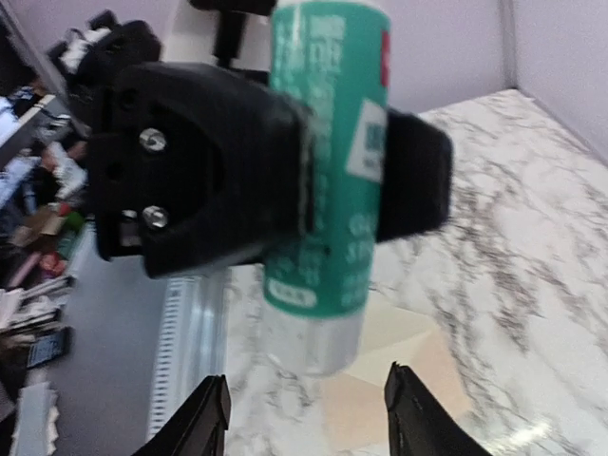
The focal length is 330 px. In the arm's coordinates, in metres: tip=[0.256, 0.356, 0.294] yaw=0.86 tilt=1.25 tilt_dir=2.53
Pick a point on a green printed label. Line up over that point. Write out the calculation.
Green printed label: at (330, 45)
Spot straight below the gripper: (375, 451)
Error right in the image ≈ 0.031 m (measured parallel to the ground, though from here the point appears left of the landing spot)
Error up in the image ≈ 0.020 m
Image right, in the arm's axes = (cos(yaw), sin(yaw)) = (cos(0.86), sin(0.86)) = (0.652, 0.758)
Image up, in the arm's axes = (-sin(yaw), cos(yaw)) = (-0.758, 0.652)
Move = error right · image right + error up · image up = 0.031 · (0.652, 0.758) + 0.020 · (-0.758, 0.652) = (0.005, 0.037) m
Goal = tip + move = (0.256, 0.356) + (0.005, 0.037) = (0.261, 0.393) m
Distance to move = √(0.005² + 0.037²) = 0.037 m
Lined up already (within 0.02 m)? 0.037 ≥ 0.02, so no
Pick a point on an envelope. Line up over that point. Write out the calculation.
Envelope: at (402, 336)
Spot straight below the gripper: (375, 451)
Error right in the image ≈ 0.047 m
Error up in the image ≈ 0.131 m
Image right, in the arm's axes = (cos(yaw), sin(yaw)) = (cos(0.86), sin(0.86)) = (0.652, 0.758)
Image up, in the arm's axes = (-sin(yaw), cos(yaw)) = (-0.758, 0.652)
Move = error right · image right + error up · image up = 0.047 · (0.652, 0.758) + 0.131 · (-0.758, 0.652) = (-0.069, 0.121) m
Goal = tip + move = (0.256, 0.356) + (-0.069, 0.121) = (0.187, 0.477) m
Distance to move = √((-0.069)² + 0.121²) = 0.139 m
Lined up already (within 0.02 m)? 0.139 ≥ 0.02, so no
